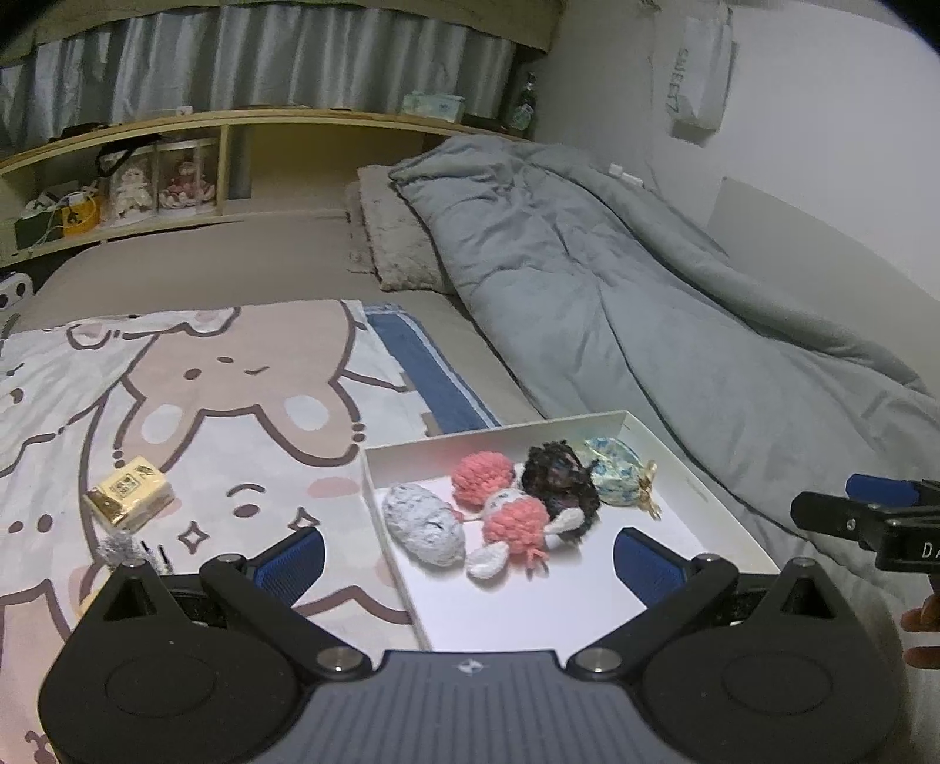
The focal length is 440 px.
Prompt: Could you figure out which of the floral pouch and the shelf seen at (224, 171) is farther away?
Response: the shelf

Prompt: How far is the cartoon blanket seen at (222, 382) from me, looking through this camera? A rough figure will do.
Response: approximately 468 millimeters

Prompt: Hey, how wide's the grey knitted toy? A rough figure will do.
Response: approximately 54 millimeters

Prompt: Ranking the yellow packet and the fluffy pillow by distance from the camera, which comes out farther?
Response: the fluffy pillow

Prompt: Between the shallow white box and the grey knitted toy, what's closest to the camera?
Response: the grey knitted toy

